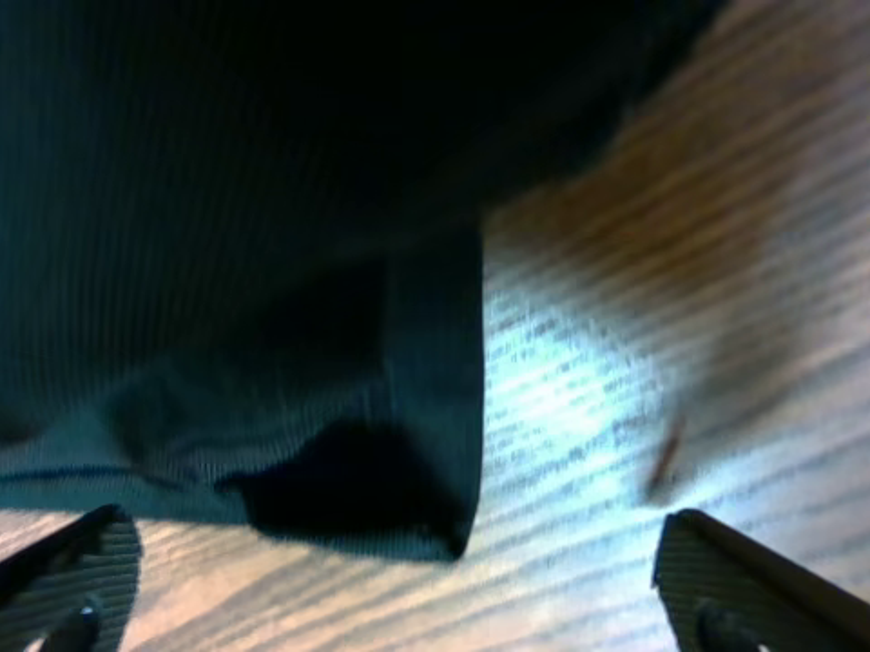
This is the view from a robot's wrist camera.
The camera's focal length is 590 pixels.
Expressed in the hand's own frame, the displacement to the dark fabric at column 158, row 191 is 31mm to the left, 55mm up and 5mm forward.
